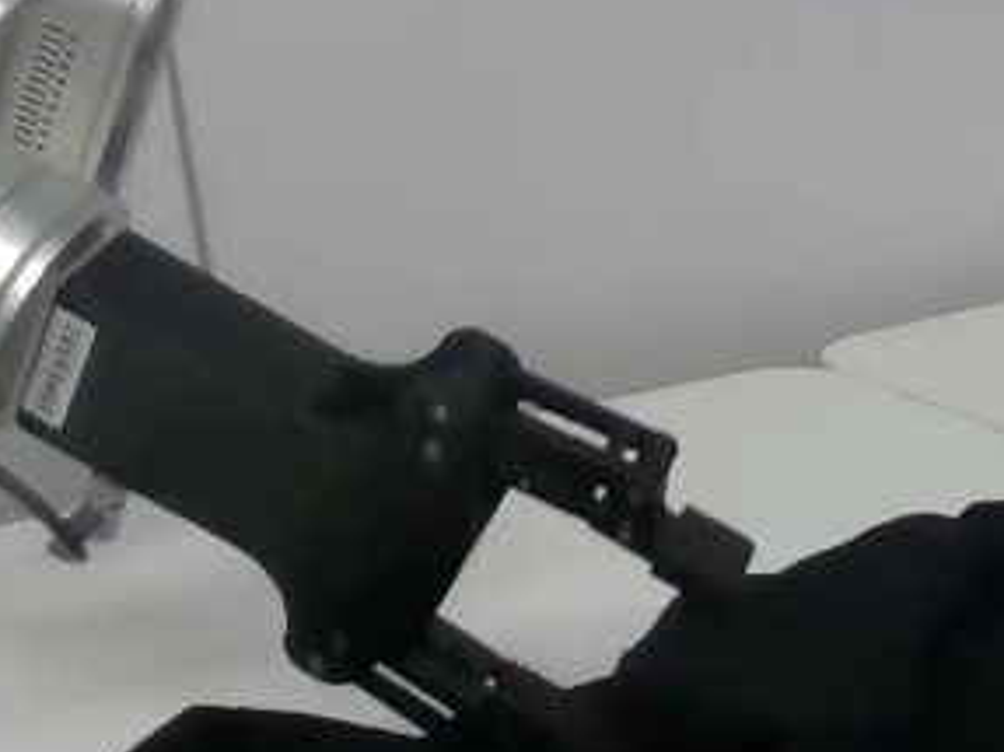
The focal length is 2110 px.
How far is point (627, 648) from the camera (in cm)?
54.6
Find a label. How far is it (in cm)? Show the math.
Pixel: (71, 337)
Edges: (39, 423), (76, 321)
Apparent size = sqrt((76 - 39)**2 + (423 - 321)**2) = 109 px
Real size ~ 2.3 cm
Depth = focal length * real size / apparent size = 2110 * 2.3 / 109 = 44.5 cm
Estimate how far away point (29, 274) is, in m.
0.436
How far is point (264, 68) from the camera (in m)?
0.764
